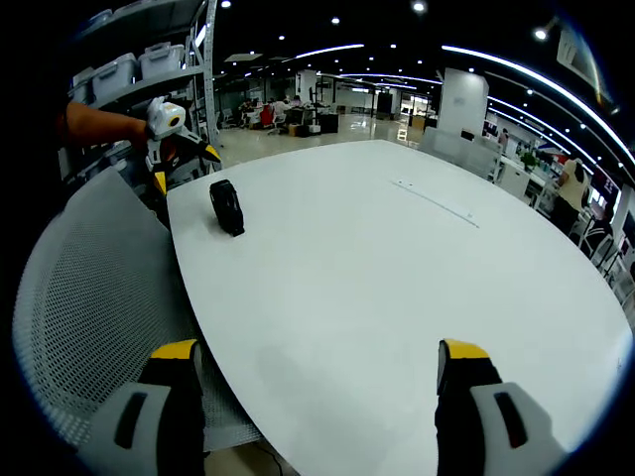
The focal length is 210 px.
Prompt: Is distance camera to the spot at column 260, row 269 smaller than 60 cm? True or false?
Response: true

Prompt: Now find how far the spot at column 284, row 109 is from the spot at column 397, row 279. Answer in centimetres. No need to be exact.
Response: 516 cm

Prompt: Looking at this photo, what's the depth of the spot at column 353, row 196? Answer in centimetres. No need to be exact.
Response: 49 cm

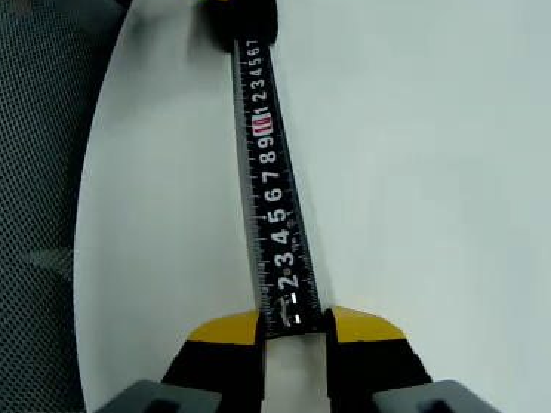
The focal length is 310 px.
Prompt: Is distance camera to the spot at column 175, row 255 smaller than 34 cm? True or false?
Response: true

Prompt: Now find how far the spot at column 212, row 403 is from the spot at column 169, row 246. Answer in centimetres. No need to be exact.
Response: 10 cm

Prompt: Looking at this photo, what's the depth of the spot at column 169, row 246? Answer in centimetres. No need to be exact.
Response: 15 cm

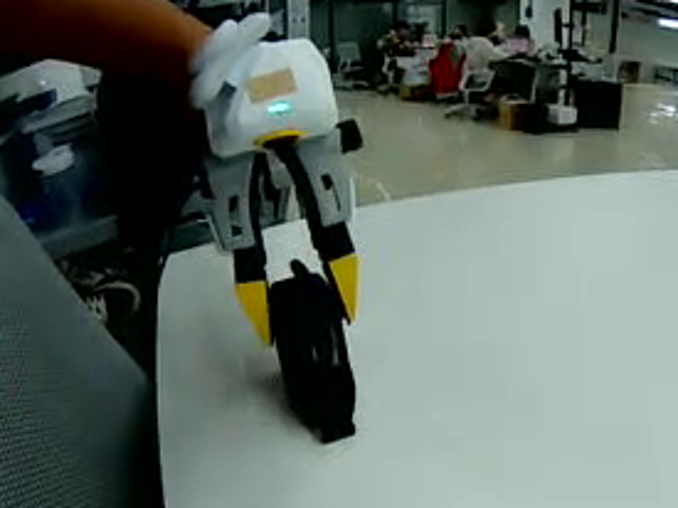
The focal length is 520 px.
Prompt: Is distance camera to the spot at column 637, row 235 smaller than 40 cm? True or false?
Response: false

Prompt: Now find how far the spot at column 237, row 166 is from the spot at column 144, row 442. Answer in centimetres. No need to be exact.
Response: 22 cm

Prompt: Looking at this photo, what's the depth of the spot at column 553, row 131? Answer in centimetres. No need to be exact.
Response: 433 cm

